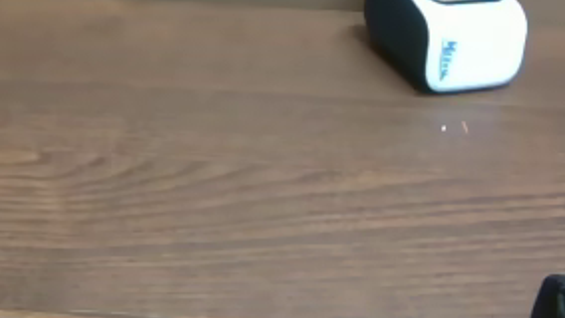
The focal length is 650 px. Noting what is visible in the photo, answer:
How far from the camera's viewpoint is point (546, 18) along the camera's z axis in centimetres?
66.6

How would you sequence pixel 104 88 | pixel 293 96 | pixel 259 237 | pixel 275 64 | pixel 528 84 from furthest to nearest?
pixel 528 84, pixel 275 64, pixel 293 96, pixel 104 88, pixel 259 237

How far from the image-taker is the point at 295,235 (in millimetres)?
362

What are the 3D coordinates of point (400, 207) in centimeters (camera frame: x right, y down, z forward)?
(6.6, 2.7, 39.6)

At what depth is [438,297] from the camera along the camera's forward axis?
0.344m

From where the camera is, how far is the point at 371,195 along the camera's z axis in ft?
1.311

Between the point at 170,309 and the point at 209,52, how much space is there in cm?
26.4

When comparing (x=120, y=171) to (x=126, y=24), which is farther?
(x=126, y=24)

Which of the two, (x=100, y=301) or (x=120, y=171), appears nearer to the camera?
(x=100, y=301)

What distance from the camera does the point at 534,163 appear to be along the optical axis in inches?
17.91

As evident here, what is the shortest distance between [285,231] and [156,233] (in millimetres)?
70

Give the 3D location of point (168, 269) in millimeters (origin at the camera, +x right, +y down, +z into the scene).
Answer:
(-58, 55, 326)

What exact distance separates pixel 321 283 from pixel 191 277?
0.064 m

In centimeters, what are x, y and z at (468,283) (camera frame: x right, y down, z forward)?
(9.2, 6.2, 35.5)

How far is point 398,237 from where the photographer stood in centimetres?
37.4

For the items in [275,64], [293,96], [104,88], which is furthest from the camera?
[275,64]

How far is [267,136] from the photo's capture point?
43.3cm

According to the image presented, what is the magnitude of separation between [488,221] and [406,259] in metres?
0.066

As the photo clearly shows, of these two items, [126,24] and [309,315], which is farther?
[126,24]

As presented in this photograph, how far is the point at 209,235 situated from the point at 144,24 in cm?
26.3

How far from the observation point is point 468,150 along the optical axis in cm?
45.7

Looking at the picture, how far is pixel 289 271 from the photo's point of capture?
340 millimetres

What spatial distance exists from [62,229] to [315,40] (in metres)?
0.304
